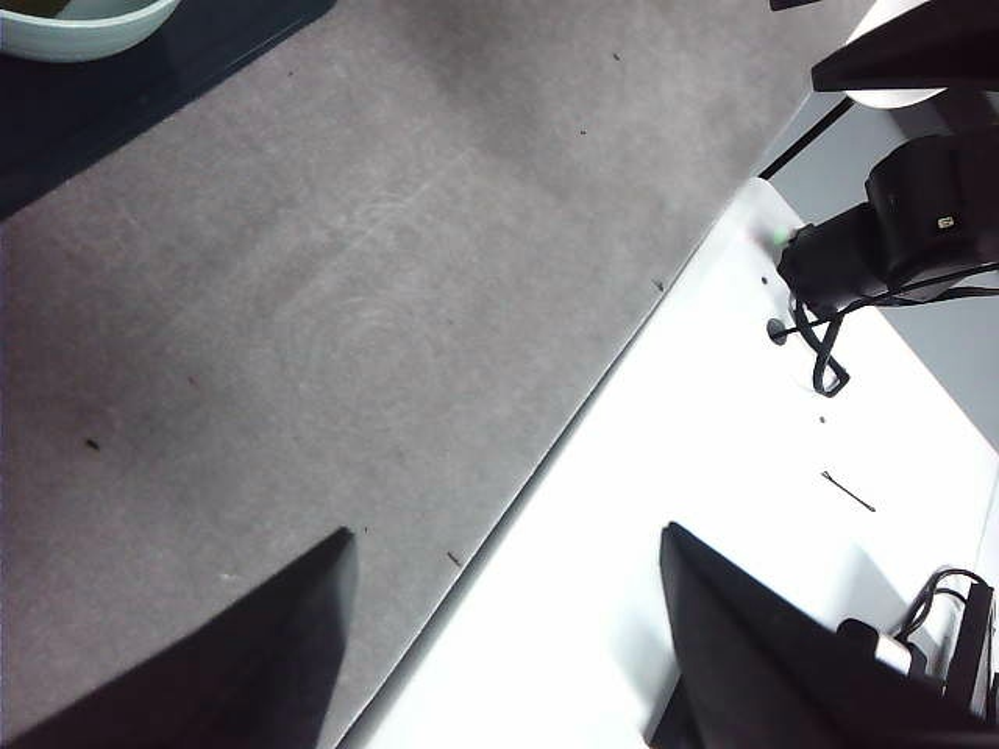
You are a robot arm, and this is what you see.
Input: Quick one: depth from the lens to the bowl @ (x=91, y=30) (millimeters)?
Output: Roughly 264 millimetres.
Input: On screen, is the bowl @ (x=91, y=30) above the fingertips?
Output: Yes.
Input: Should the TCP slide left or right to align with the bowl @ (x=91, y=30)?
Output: Left.
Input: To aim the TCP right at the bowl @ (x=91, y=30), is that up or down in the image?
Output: Up.
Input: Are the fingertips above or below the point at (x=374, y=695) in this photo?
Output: Above.
